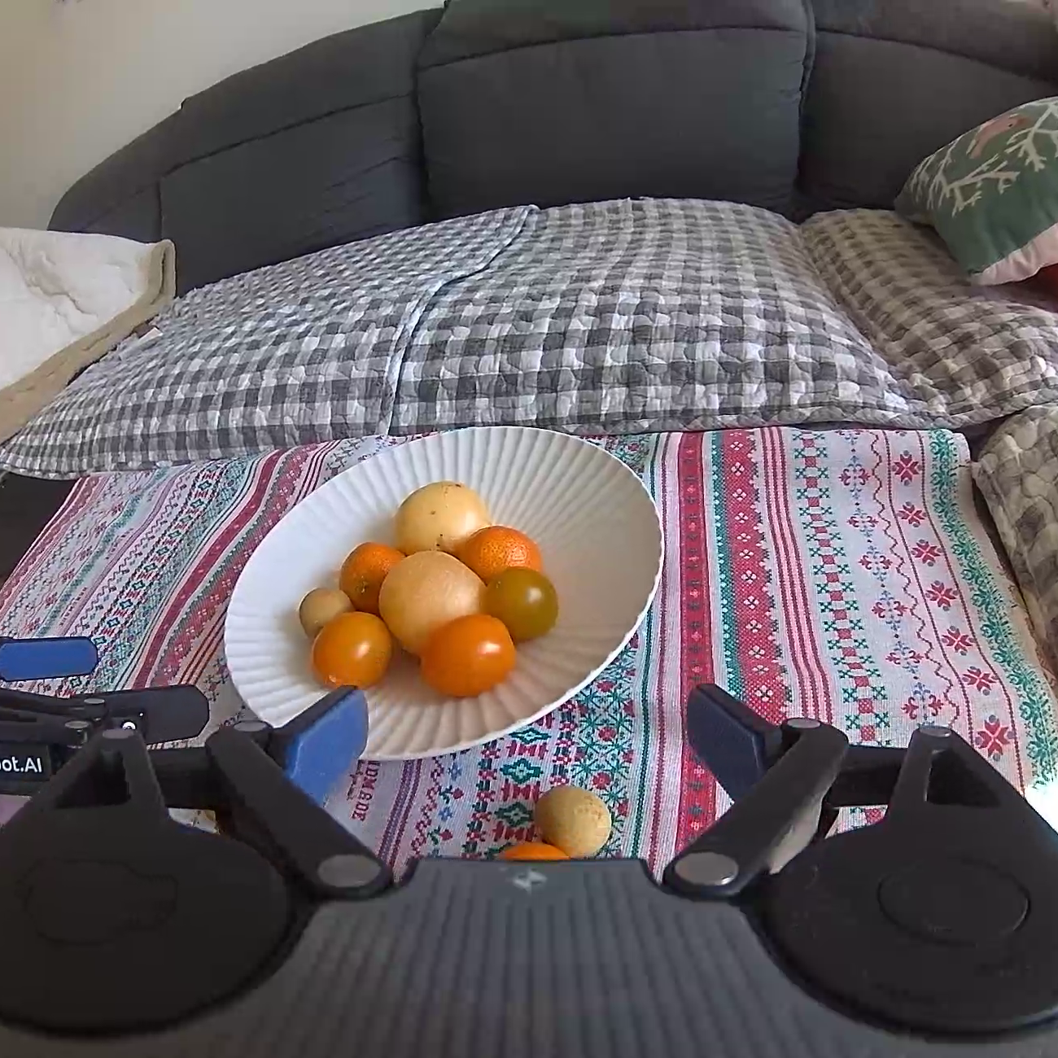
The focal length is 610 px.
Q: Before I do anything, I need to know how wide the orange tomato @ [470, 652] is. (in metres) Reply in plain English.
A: The physical width of the orange tomato @ [470, 652] comes out to 0.038 metres.
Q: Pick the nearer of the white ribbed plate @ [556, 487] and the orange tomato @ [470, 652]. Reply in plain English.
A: Comparing the white ribbed plate @ [556, 487] and the orange tomato @ [470, 652], the smaller distance from the camera belongs to the orange tomato.
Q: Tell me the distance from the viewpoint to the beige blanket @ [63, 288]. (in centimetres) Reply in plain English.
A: From where the picture was taken, the beige blanket @ [63, 288] is about 91.6 centimetres away.
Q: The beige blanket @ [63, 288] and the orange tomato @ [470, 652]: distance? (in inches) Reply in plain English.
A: The Euclidean distance from the beige blanket @ [63, 288] to the orange tomato @ [470, 652] measures 52.3 inches.
